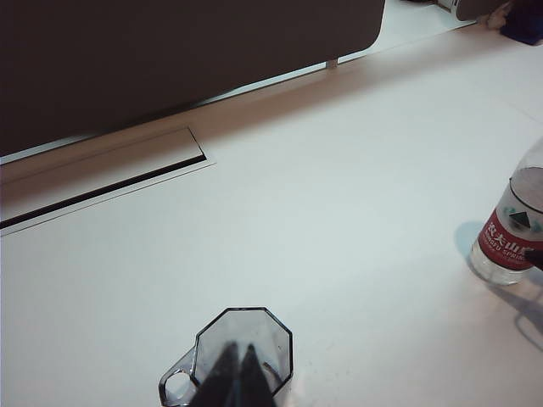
(1) How far is the bottle in front of your fingers, counting only the gripper's forward direction?
[A] 102.8 centimetres [B] 13.2 centimetres [C] 26.2 centimetres [D] 51.9 centimetres
Solution: [C] 26.2 centimetres
(2) Do you need to move left to be aligned with the bottle?
[A] No [B] Yes
Solution: [A] No
